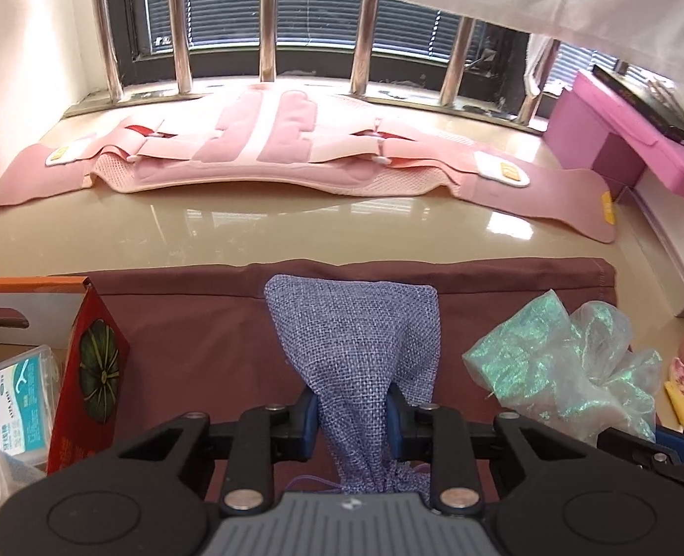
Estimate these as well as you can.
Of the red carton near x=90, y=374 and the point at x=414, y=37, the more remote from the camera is the point at x=414, y=37.
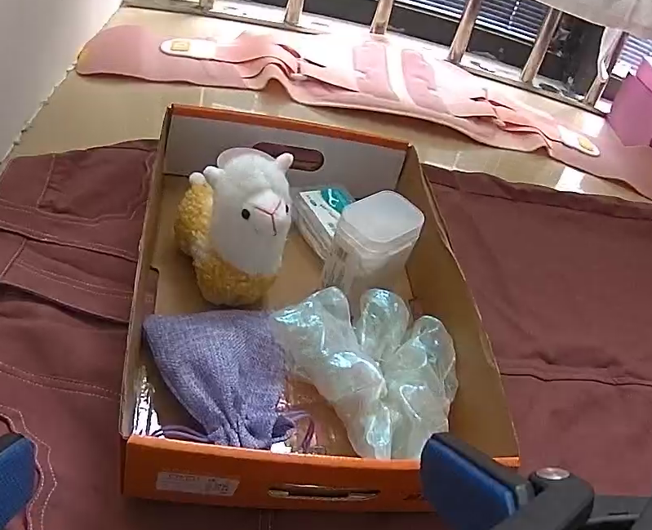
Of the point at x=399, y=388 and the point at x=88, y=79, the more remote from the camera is the point at x=88, y=79.
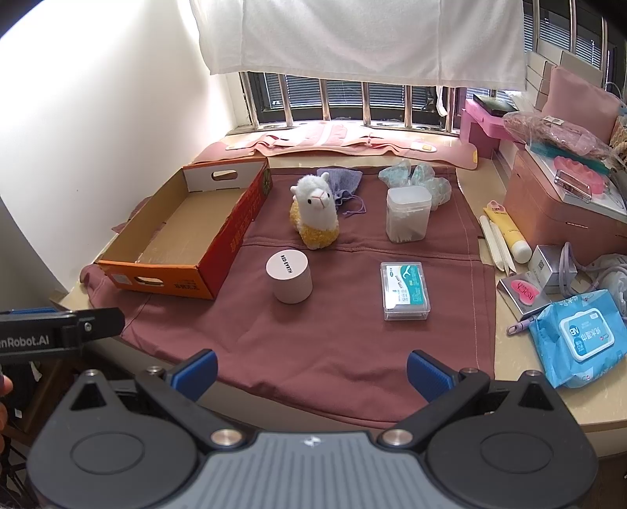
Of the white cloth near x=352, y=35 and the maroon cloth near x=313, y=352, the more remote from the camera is the white cloth.
